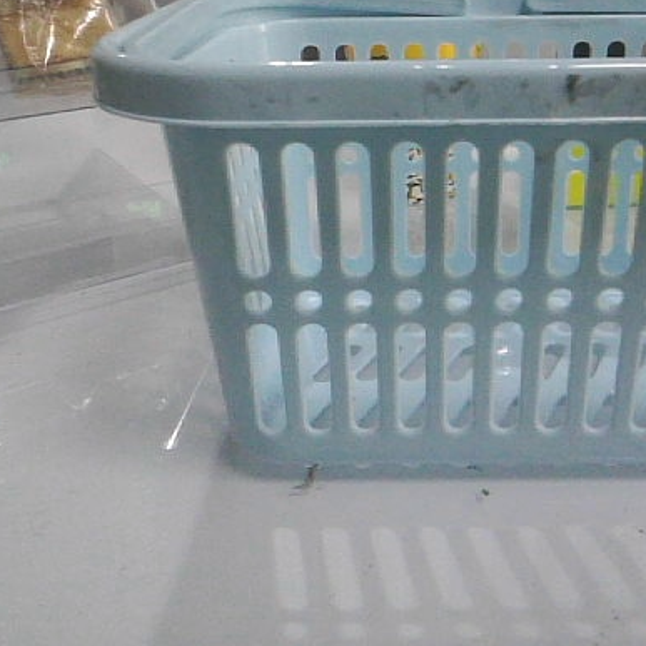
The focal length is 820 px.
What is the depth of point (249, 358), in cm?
32.4
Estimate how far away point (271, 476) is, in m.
0.357
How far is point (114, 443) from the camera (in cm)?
37.8
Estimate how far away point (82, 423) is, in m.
0.392
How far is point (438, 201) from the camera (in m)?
0.292
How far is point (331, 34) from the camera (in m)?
0.458
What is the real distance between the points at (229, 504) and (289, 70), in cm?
18.8
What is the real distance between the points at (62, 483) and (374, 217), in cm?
18.6
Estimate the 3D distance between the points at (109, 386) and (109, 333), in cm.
5.8
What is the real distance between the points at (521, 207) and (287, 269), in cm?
8.9
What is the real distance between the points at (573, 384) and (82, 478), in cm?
21.4
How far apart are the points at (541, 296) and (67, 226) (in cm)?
44.2
